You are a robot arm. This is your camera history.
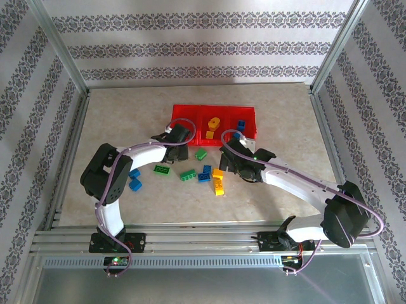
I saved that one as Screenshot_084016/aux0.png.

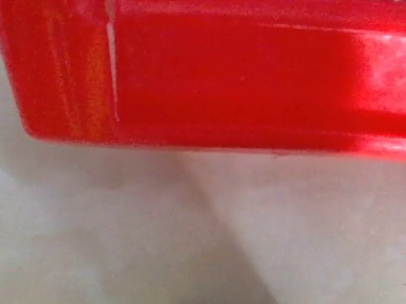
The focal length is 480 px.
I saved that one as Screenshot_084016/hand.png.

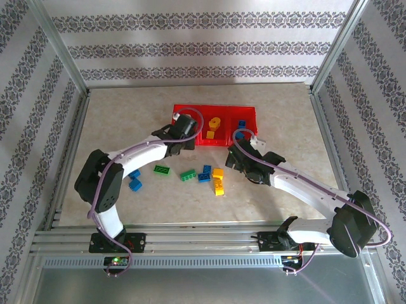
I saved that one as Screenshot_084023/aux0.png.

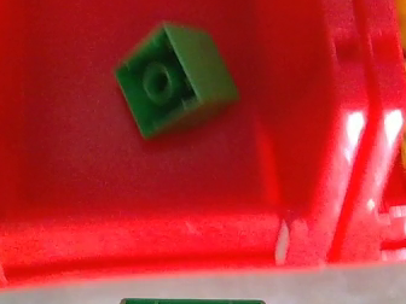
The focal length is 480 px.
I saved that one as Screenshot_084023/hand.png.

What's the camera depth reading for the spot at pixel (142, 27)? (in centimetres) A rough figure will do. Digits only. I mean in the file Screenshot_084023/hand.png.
21
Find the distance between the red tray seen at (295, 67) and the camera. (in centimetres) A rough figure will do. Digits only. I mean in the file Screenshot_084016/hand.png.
7
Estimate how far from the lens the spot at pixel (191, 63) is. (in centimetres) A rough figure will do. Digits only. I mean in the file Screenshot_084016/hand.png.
7
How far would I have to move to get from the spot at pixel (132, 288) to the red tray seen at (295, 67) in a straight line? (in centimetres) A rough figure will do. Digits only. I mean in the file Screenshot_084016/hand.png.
6
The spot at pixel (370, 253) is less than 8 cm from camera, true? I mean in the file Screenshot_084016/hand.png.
no
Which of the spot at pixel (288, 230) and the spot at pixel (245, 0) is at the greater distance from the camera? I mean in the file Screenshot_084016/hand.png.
spot at pixel (288, 230)
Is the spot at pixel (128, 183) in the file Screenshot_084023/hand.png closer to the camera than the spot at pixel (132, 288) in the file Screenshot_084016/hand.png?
no
